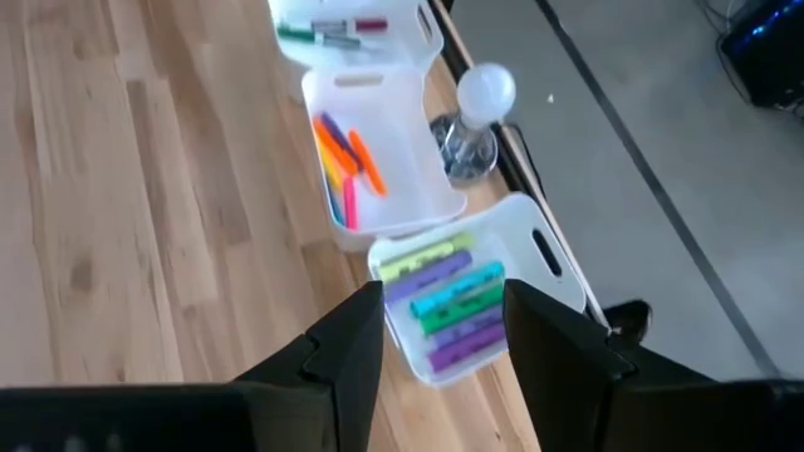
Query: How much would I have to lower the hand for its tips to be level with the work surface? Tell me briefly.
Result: The tips are 32.1 centimeters up.
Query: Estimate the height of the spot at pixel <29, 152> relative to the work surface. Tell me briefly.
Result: Its height is 0.0 centimeters.
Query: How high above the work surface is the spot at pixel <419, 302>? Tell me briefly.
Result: Its height is 2.0 centimeters.
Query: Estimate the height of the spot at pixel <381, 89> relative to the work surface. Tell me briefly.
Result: Its height is 4.3 centimeters.
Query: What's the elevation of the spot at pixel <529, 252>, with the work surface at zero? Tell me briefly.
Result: It's 4.2 centimeters up.
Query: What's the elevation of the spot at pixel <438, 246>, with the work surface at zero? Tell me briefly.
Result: It's 2.0 centimeters up.
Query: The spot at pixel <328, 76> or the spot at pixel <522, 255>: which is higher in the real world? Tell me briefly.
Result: The spot at pixel <328, 76> is higher.
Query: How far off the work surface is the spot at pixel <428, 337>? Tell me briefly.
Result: It's 1.5 centimeters up.
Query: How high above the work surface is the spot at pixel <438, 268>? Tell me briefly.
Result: Its height is 1.8 centimeters.
